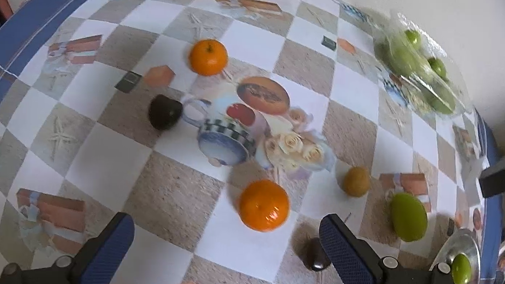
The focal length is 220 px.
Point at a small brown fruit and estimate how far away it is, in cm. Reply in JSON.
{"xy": [356, 180], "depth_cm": 16.6}
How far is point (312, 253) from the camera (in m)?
0.145
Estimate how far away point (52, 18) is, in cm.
24.2
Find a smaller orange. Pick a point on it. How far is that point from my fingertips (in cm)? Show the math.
Where the fingertips would meet: pixel (224, 206), depth ≈ 13.1 cm
Smaller orange: pixel (208, 57), depth ≈ 18.9 cm
Ahead = object depth - fingertip depth = 18.9 - 13.1 = 5.8 cm
Right of the fingertips ≈ -1.4 cm
Down from the fingertips ≈ -11.7 cm
Straight-line distance = sqrt(ahead^2 + right^2 + down^2) = sqrt(5.8^2 + (-1.4)^2 + (-11.7)^2) = 13.1 cm
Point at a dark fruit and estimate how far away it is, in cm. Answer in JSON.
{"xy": [313, 252], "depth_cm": 14.6}
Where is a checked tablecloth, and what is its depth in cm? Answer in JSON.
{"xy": [105, 162], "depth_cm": 17.5}
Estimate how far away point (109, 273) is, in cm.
7.4
